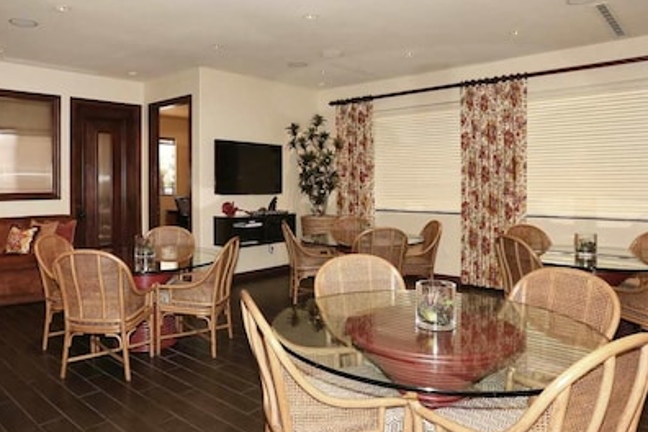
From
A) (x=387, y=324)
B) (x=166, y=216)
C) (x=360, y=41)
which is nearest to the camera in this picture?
(x=387, y=324)

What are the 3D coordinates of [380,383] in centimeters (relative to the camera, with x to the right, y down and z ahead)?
(18, 56, 169)

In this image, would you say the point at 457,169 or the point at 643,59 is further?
the point at 457,169

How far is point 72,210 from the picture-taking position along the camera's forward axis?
663 centimetres

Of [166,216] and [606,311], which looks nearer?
[606,311]

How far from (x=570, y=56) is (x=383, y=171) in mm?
2836

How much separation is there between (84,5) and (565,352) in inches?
170

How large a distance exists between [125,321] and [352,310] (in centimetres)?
172

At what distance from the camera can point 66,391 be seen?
3.19 meters

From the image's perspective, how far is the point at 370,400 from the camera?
178cm

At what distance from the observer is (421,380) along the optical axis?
174 centimetres

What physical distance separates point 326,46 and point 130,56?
244 centimetres

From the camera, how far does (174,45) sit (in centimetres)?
519

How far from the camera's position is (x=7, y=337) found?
13.8 ft

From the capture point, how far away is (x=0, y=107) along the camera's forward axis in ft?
19.3

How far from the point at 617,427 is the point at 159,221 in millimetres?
6623

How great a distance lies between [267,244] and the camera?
7.26 meters

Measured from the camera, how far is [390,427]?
1.94m

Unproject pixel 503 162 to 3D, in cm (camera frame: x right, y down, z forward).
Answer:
(223, -69, 626)

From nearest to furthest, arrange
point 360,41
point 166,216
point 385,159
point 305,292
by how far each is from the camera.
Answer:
point 360,41 < point 305,292 < point 385,159 < point 166,216

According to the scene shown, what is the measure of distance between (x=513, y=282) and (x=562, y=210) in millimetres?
2314

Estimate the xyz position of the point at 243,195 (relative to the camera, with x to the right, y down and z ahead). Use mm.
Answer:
(-1212, -314, 6996)
